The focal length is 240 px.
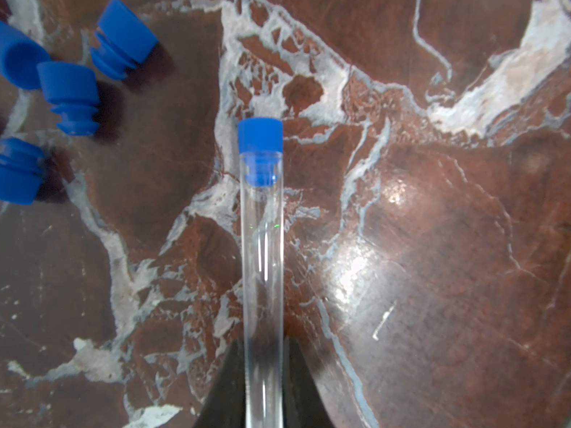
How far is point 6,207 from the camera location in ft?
0.287

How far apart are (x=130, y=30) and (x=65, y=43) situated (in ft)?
0.116

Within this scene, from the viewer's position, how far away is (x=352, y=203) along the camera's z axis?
0.097 m

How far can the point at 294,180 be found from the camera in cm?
9.5

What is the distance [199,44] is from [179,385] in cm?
12.7

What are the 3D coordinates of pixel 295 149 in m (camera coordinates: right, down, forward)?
(0.003, -0.023, 0.094)

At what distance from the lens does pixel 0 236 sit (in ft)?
0.289

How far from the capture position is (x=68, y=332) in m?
0.093

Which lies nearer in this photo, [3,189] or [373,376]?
[3,189]

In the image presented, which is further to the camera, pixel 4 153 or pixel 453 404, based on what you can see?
pixel 453 404

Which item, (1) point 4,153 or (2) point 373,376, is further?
(2) point 373,376

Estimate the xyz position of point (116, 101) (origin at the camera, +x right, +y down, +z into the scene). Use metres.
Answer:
(-0.065, -0.040, 0.088)

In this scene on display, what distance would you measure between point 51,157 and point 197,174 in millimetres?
58

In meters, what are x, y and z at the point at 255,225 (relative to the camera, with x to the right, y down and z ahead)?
(-0.012, 0.004, 0.091)

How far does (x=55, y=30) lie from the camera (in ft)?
0.276

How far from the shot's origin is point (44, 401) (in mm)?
94

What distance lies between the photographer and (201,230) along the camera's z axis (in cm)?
9.4

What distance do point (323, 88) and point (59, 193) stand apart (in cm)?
11.0

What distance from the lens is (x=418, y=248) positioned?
0.100 metres

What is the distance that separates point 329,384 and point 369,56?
0.122 metres

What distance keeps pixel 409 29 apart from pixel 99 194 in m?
0.131
